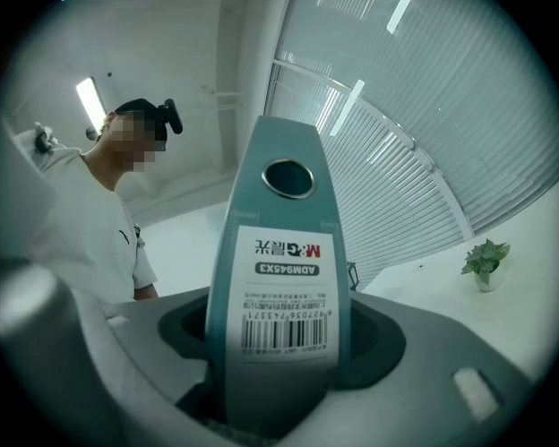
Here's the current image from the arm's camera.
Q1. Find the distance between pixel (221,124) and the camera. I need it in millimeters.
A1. about 1737 mm

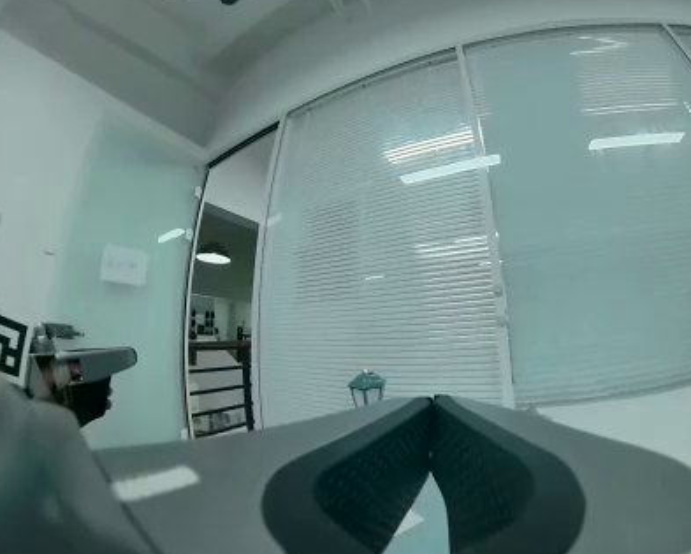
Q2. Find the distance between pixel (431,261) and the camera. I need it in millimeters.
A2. about 856 mm

